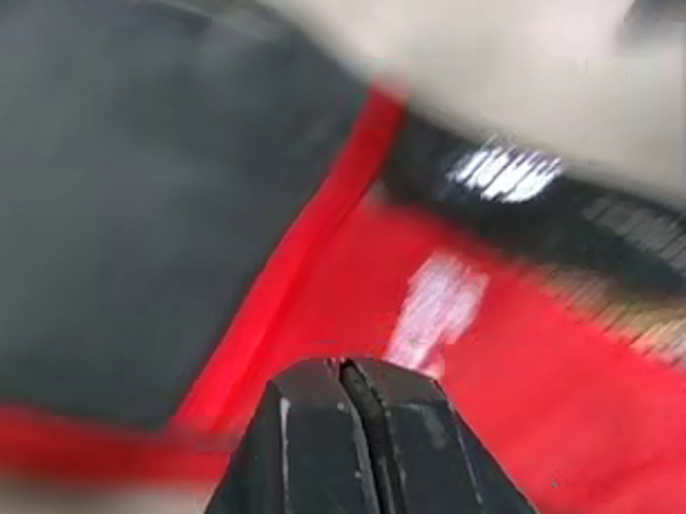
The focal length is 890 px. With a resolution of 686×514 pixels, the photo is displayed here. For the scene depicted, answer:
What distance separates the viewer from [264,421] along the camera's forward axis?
2.96 inches

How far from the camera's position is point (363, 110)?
0.829ft

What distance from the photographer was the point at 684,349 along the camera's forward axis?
209 millimetres

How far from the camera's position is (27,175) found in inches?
8.27

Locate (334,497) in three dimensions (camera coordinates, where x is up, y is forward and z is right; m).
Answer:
(-0.018, 0.066, -0.001)

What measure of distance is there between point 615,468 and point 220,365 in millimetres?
85

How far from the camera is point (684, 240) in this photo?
0.23 meters

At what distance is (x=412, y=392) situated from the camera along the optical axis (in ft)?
0.26

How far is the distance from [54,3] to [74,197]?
0.233 ft

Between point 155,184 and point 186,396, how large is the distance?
6.2 cm

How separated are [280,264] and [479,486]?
139mm

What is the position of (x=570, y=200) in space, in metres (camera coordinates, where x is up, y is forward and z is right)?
(0.015, 0.239, 0.059)

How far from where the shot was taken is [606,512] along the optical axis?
0.18m

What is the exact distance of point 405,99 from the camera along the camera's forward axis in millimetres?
258

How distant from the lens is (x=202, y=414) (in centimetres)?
17.7

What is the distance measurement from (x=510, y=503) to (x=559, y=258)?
160mm

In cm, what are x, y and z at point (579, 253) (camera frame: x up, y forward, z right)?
(0.1, 22.5, 5.8)

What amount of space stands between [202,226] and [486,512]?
151mm
